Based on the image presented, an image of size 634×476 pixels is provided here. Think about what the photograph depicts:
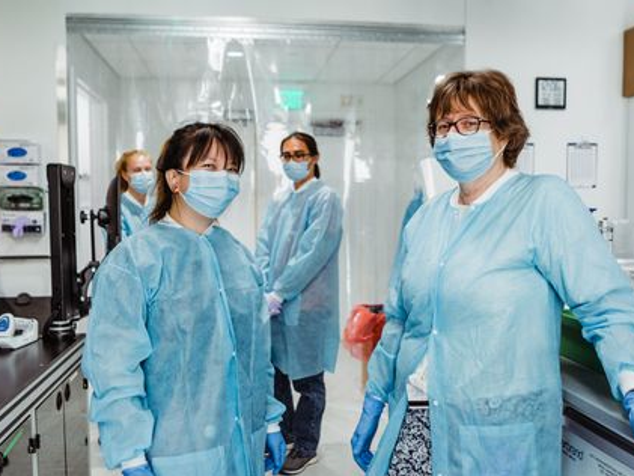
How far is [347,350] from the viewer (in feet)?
14.8

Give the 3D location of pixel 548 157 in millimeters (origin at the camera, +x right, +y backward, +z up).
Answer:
(1521, -3989, 527)

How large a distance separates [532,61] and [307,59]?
1.44 metres

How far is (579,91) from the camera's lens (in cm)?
396

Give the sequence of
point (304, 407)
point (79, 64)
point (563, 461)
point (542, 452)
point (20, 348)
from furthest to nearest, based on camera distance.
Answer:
point (79, 64), point (304, 407), point (20, 348), point (563, 461), point (542, 452)

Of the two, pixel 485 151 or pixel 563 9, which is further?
pixel 563 9

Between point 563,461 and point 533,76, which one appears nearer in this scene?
point 563,461

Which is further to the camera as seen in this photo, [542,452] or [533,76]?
[533,76]

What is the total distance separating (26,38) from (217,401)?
303 centimetres

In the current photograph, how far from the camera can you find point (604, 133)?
3996 millimetres

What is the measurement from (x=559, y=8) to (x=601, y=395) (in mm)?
3336

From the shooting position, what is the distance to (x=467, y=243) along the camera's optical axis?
1.33 metres

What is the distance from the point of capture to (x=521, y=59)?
3.91 metres

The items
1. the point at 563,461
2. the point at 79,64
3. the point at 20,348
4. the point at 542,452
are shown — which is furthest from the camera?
the point at 79,64

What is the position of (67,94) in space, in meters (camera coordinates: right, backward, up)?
(-1.48, -3.58, 0.85)

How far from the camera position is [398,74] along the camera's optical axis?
428 centimetres

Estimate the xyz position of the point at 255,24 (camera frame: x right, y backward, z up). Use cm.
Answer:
(-38, -373, 131)

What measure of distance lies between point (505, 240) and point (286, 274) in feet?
5.38

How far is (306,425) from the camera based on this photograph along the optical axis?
291cm

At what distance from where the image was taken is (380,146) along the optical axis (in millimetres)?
4268

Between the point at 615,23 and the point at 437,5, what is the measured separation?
119cm

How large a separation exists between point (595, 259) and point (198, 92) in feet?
10.1

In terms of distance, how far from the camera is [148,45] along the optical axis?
3.74 meters
